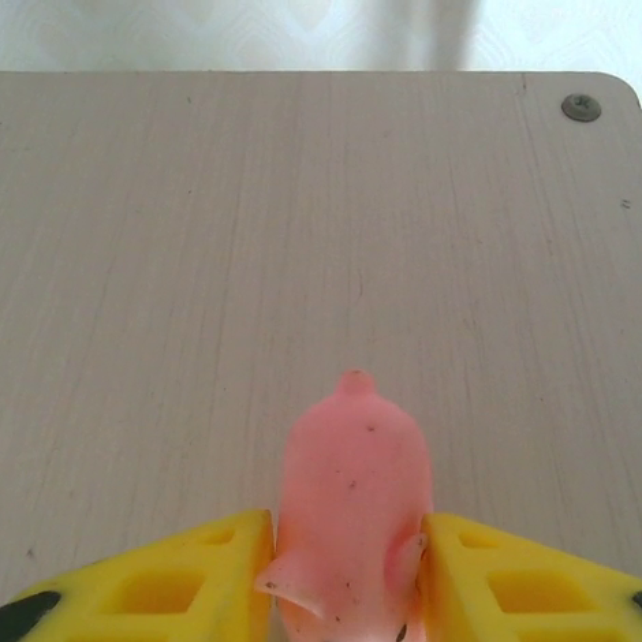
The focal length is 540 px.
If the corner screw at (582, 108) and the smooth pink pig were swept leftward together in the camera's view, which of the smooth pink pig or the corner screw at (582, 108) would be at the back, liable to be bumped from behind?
The corner screw
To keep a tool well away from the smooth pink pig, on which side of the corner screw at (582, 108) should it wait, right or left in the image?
Right
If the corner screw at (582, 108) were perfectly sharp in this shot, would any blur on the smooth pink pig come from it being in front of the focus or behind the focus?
In front of the focus
